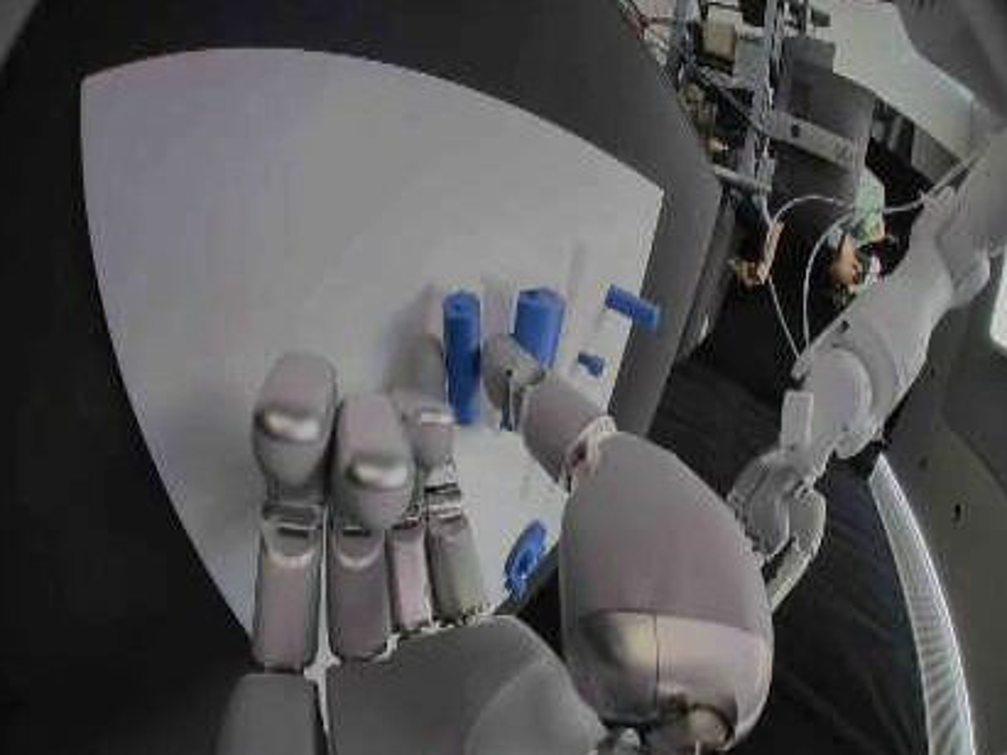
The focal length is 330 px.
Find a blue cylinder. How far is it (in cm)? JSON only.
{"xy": [537, 310], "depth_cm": 15.5}
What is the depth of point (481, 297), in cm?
16.2
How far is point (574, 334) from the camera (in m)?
0.243
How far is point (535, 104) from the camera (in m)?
0.136
